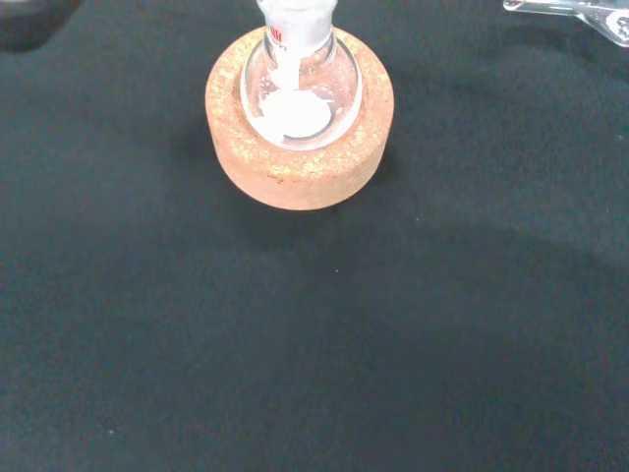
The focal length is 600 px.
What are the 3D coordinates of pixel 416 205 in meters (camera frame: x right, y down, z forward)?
(0.044, -0.014, 0.268)

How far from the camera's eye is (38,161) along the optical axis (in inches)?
10.45

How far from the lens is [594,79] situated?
0.299 metres

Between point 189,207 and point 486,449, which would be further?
point 189,207

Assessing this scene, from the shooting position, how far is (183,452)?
22.5 cm

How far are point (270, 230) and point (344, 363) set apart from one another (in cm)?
6.5

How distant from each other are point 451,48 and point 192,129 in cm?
13.5

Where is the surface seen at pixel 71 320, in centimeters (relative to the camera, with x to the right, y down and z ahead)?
(-9.8, 3.3, 24.1)

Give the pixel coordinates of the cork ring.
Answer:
[300, 162]

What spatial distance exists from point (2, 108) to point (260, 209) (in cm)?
12.7

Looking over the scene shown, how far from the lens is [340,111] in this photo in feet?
0.790

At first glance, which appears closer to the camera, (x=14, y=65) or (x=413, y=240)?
(x=413, y=240)

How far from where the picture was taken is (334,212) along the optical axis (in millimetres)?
264

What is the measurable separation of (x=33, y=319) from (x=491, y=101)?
22.5 centimetres

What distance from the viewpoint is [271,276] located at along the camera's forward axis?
9.93 inches

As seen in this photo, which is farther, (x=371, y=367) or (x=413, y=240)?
(x=413, y=240)

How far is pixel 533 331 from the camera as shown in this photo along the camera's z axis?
0.250 meters

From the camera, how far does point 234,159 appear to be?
0.795 ft
